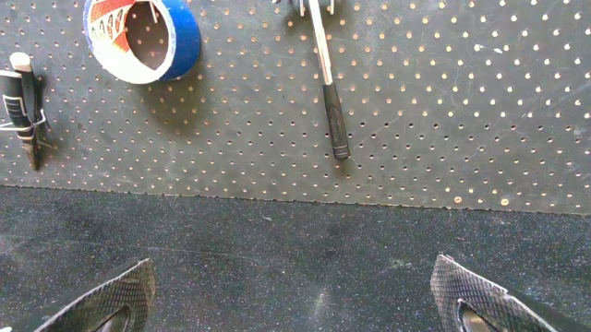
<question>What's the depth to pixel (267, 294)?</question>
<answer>27.0 cm.</answer>
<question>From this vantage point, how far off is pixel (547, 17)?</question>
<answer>26.8 cm.</answer>
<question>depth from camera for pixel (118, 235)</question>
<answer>34.4 cm.</answer>
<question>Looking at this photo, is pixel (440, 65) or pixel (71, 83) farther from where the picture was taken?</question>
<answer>Pixel (71, 83).</answer>
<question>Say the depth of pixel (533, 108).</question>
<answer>30.0 cm.</answer>
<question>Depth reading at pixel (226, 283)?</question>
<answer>28.2 cm.</answer>
